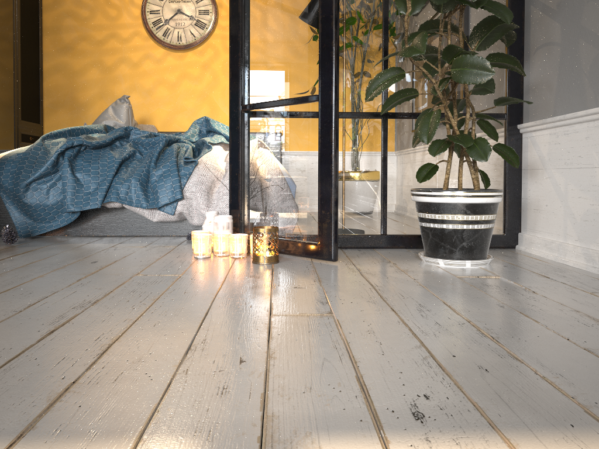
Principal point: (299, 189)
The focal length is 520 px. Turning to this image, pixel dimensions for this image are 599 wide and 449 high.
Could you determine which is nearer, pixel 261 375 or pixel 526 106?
pixel 261 375

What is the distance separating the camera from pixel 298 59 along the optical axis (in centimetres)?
215

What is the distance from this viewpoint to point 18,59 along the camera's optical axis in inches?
177

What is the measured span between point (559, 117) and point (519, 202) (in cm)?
52

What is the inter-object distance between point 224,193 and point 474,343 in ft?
6.24

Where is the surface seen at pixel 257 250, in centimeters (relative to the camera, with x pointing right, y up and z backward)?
(-17, -24, -202)

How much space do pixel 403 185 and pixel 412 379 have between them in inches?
65.8

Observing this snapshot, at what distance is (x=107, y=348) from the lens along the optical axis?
1026mm

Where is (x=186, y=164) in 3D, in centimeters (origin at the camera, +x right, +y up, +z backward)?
(-63, 14, -287)

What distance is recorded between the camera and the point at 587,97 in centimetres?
196

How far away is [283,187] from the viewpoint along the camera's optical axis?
7.28 ft

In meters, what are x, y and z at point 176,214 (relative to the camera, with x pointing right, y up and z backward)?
(-0.66, -0.14, -2.80)

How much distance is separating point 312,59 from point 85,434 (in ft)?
5.52

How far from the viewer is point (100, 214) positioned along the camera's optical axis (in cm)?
291

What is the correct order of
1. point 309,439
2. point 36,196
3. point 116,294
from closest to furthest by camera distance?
point 309,439 → point 116,294 → point 36,196

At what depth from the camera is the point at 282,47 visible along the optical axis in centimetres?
221

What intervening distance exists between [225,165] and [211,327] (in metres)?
1.88

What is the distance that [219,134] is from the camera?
3265mm

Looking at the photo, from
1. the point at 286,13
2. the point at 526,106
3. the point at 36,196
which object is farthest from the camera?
the point at 36,196

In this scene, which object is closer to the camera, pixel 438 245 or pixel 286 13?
pixel 438 245

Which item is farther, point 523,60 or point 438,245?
point 523,60

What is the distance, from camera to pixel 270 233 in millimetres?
2281

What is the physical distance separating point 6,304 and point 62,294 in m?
0.15
